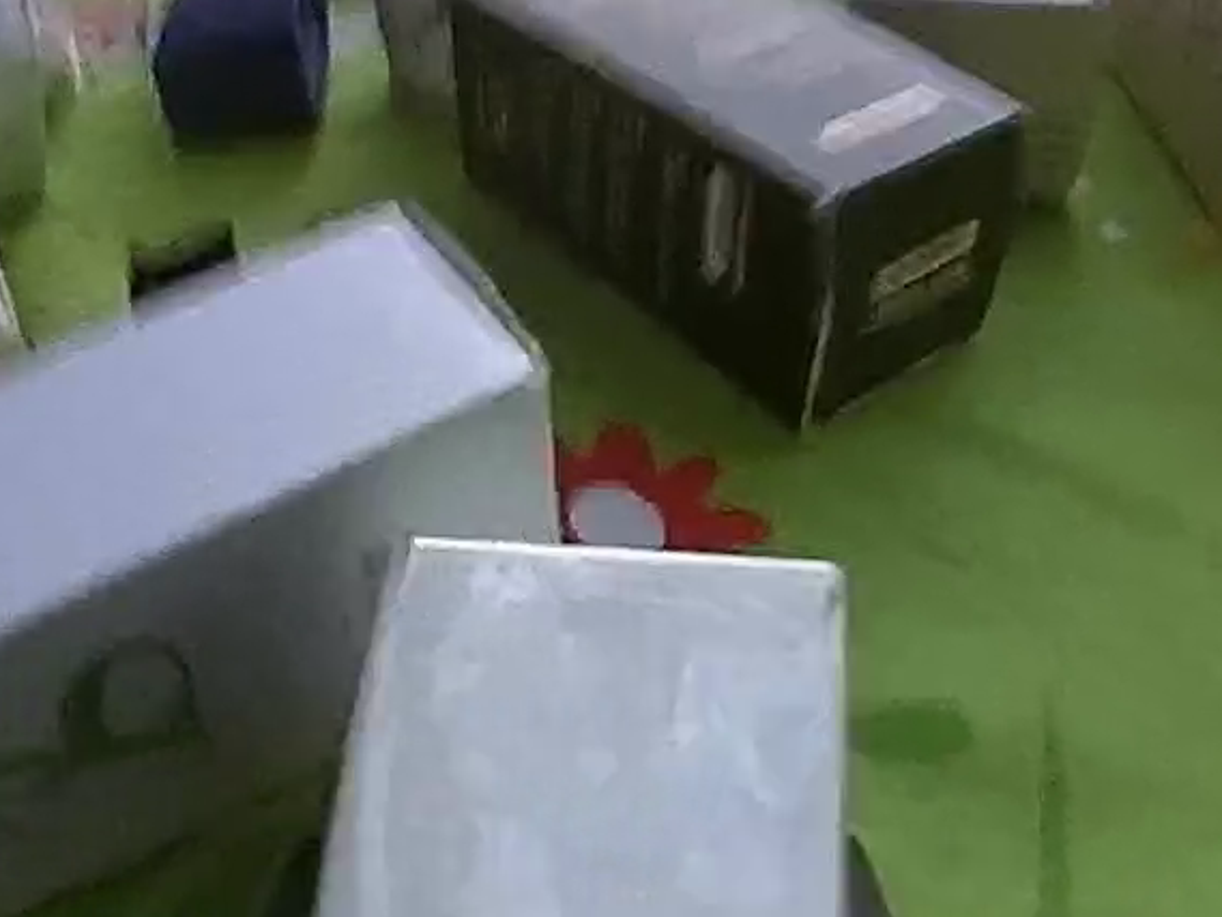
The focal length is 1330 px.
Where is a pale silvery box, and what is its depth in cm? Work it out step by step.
Location: (595, 821)
Endpoints: (328, 824), (845, 844)
Span in pixels = sqrt((845 - 328)**2 + (844 - 824)**2) = 517 px
True span ~ 3.9 cm
Depth = focal length * true span / span in pixels = 1330 * 3.9 / 517 = 10.0 cm
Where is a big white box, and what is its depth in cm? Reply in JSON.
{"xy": [134, 563], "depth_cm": 11.0}
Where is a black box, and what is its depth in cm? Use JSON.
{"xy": [735, 177], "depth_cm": 16.1}
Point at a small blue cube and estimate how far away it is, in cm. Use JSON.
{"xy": [245, 48], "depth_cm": 22.0}
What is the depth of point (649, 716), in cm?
10.3
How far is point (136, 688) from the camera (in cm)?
11.8
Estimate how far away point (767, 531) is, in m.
0.16
